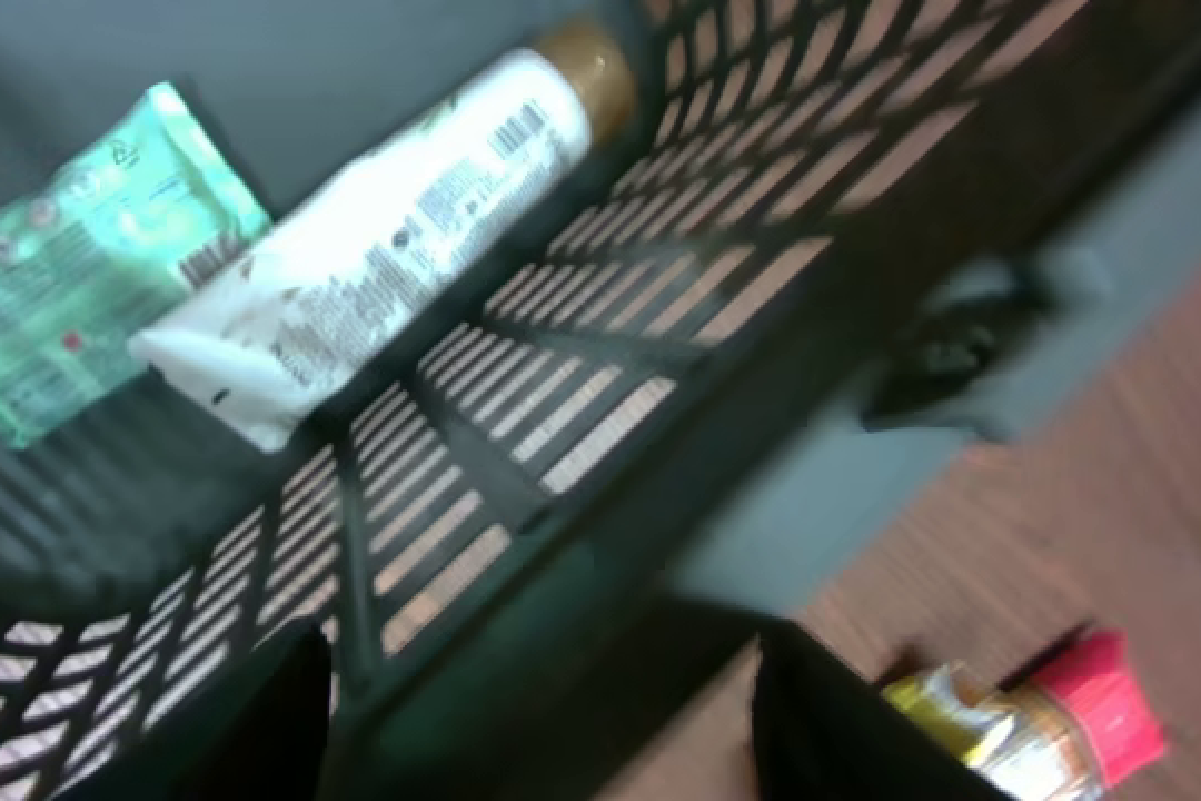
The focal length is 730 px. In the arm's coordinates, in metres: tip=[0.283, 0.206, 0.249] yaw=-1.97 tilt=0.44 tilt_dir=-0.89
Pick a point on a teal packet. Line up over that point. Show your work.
Teal packet: pixel (16, 308)
Where the gripper would land: (519, 658)
Gap right in the picture ≈ -0.143 m
Gap up in the picture ≈ 0.054 m
Picture right, in the arm's axes = (cos(yaw), sin(yaw)) = (cos(-1.97), sin(-1.97)) = (-0.389, -0.921)
Picture up, in the arm's axes = (-sin(yaw), cos(yaw)) = (0.921, -0.389)
Move = gap right × picture right + gap up × picture up = -0.143 × (-0.389, -0.921) + 0.054 × (0.921, -0.389) = (0.105, 0.111) m
Goal = tip + move = (0.283, 0.206) + (0.105, 0.111) = (0.388, 0.317) m
Distance to move = √(0.105² + 0.111²) = 0.153 m
Lined up already (within 0.02 m)? 0.153 ≥ 0.02, so no
